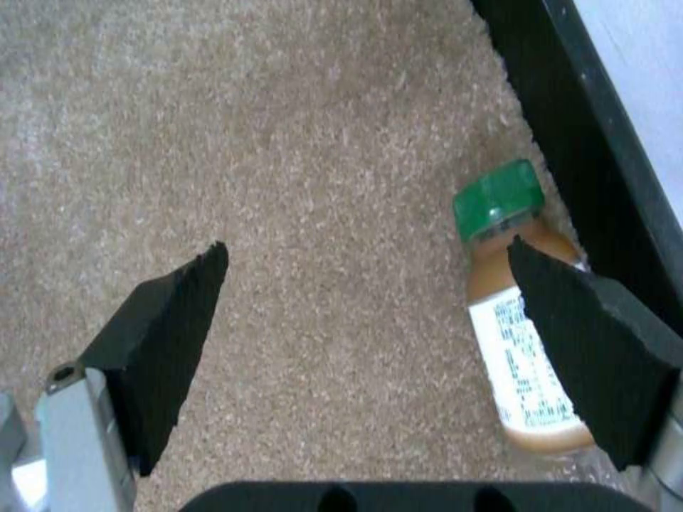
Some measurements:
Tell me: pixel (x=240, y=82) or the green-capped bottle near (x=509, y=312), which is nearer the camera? green-capped bottle near (x=509, y=312)
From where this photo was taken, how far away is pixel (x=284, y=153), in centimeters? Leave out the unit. 22.6
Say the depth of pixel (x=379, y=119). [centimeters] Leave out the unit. 21.9
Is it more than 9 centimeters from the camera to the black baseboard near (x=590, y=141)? Yes.
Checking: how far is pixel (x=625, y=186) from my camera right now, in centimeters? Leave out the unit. 14.7
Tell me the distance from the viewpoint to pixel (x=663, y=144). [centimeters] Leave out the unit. 14.0
